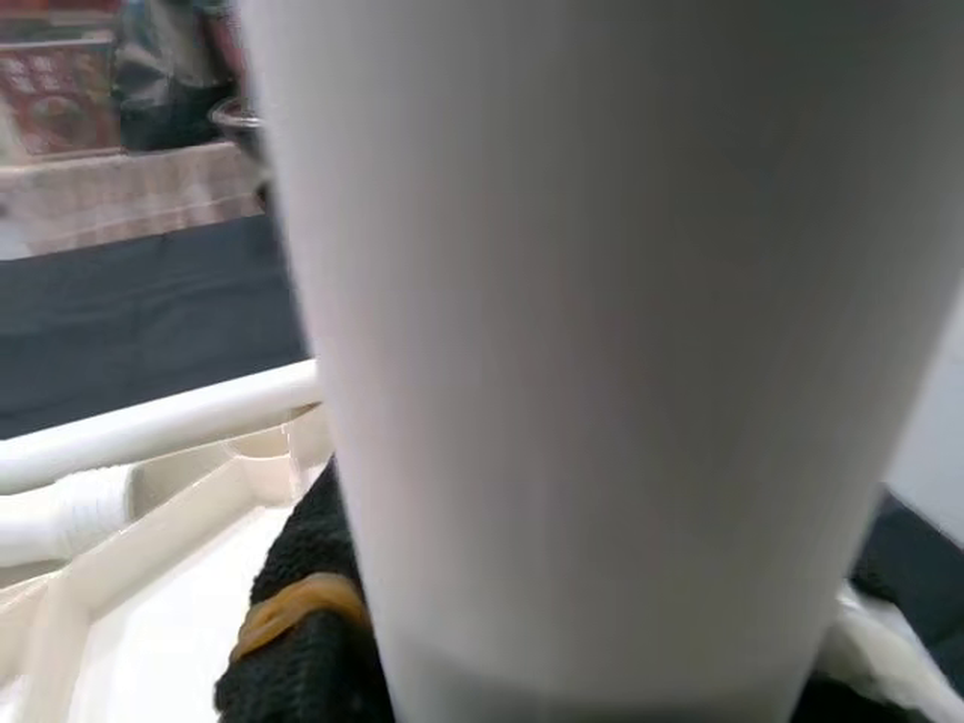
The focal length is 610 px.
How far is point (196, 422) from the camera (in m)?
0.353
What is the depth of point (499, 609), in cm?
6.0
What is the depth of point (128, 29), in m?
0.894
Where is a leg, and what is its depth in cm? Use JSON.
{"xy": [603, 347], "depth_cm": 4.7}
